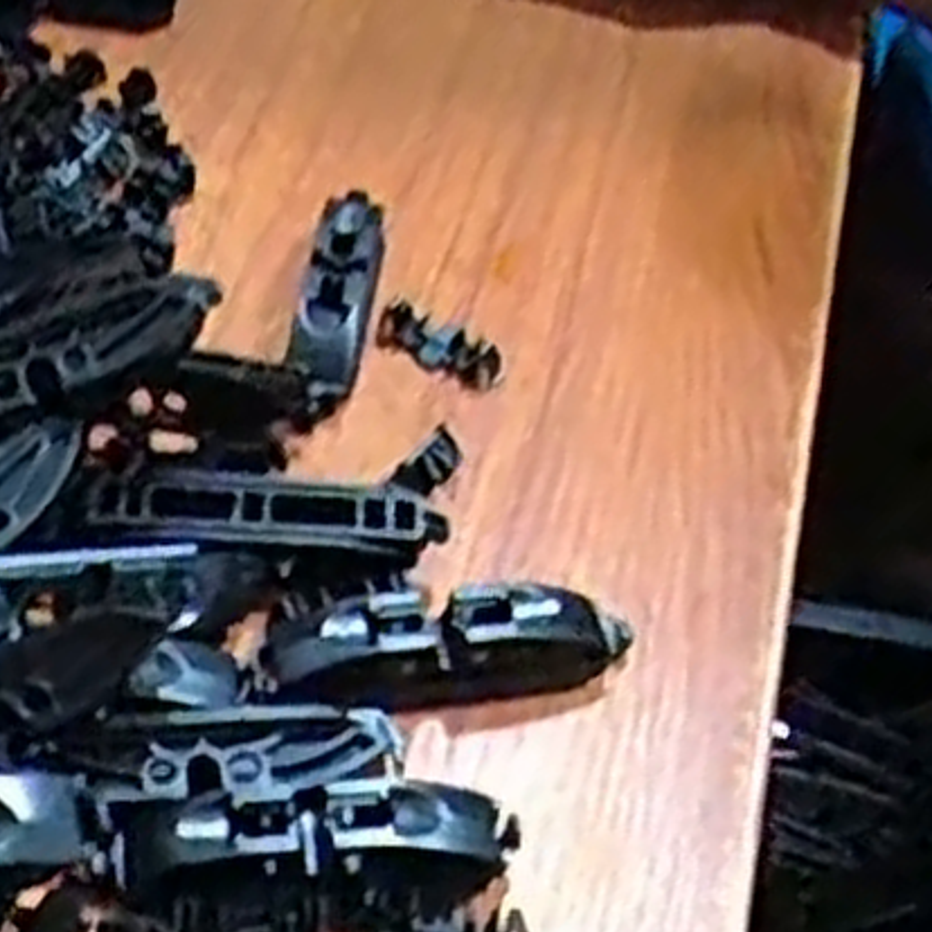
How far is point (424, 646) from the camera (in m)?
0.349
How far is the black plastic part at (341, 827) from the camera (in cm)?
32.3
